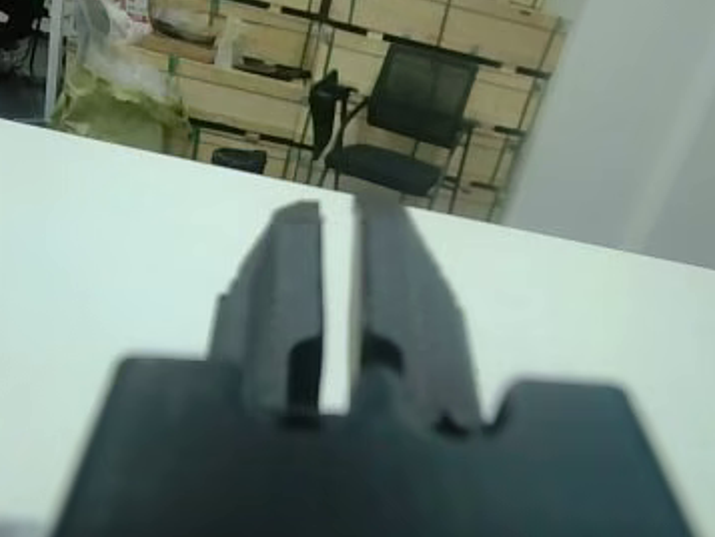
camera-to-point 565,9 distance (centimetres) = 260
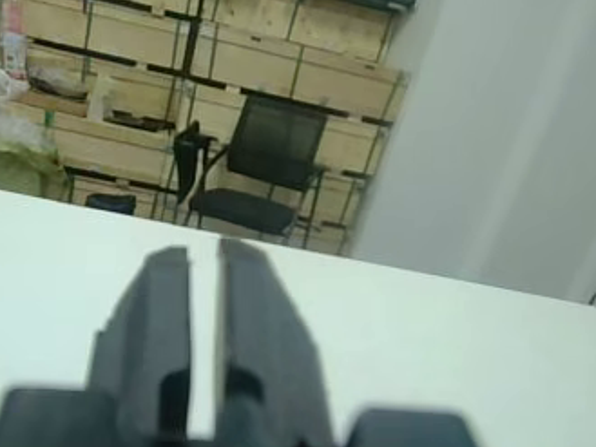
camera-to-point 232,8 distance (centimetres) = 303
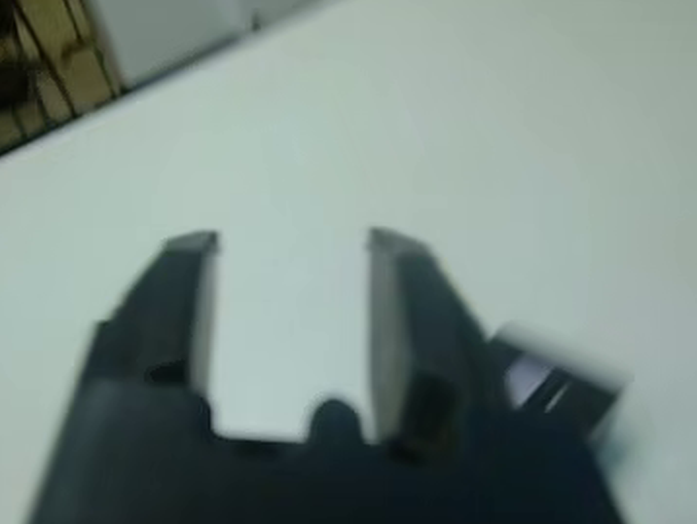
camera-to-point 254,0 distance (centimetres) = 259
